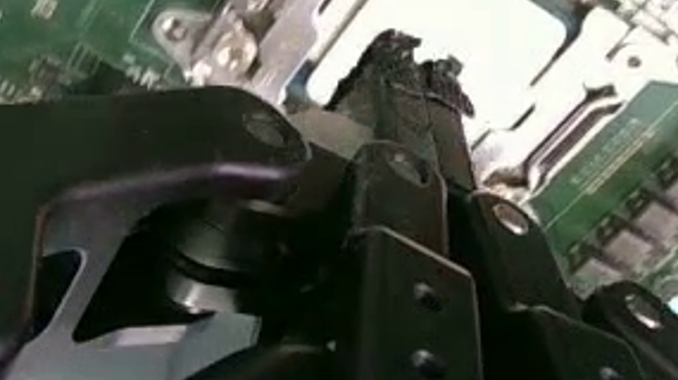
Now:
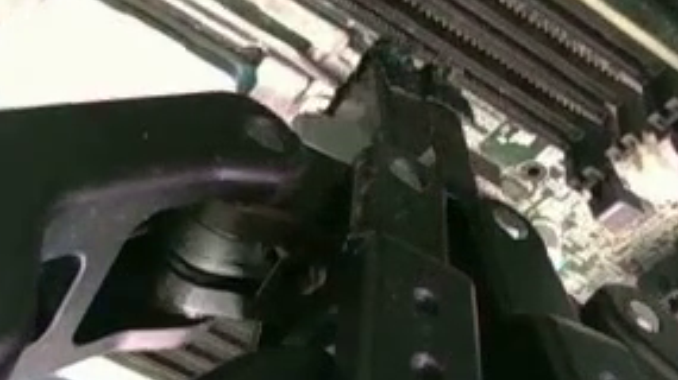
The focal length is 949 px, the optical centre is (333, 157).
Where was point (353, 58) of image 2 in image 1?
[666, 6]
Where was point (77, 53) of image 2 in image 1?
[417, 10]
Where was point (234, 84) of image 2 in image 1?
[563, 33]
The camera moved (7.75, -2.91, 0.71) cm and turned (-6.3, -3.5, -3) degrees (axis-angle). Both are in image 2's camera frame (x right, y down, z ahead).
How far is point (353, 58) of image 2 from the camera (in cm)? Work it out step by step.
In image 1: (666, 6)
Lens distortion: small
Corrected for the turn = (666, 6) rotated by (6.3, 3.5, 3) degrees = (752, -88)
Shift in x = 752 - 353 = 399 px
Pixels from centre = 752 - 333 = 419 px
Depth = (focal length * move right - pixels from centre * move ahead) / shift = (949 * 7.75 - 419 * 0.71) / 399 = (7354.75 - 297.49) / 399 = 7057.26 / 399 = 17.7 cm
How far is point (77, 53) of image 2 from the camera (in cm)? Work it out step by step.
In image 1: (417, 10)
Lens distortion: small
Corrected for the turn = (417, 10) rotated by (6.3, 3.5, 3) degrees = (489, -94)
Shift in x = 489 - 77 = 412 px
Pixels from centre = 489 - 333 = 156 px
Depth = (focal length * move right - pixels from centre * move ahead) / shift = (949 * 7.75 - 156 * 0.71) / 412 = (7354.75 - 110.76) / 412 = 7243.99 / 412 = 17.6 cm
